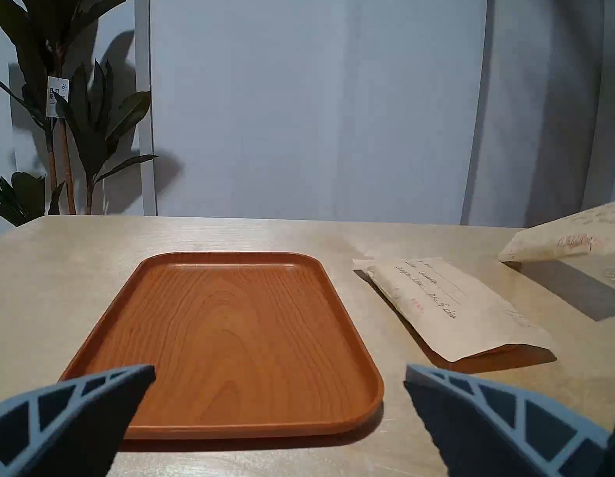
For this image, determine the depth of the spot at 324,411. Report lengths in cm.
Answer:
18.5 centimetres
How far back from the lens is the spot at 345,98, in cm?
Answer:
158.3 centimetres
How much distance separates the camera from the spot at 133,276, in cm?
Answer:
31.1 centimetres
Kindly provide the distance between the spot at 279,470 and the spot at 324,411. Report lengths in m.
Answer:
0.041 metres
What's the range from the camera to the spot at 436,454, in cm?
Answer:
16.3 centimetres
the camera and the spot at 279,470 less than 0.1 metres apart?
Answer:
no
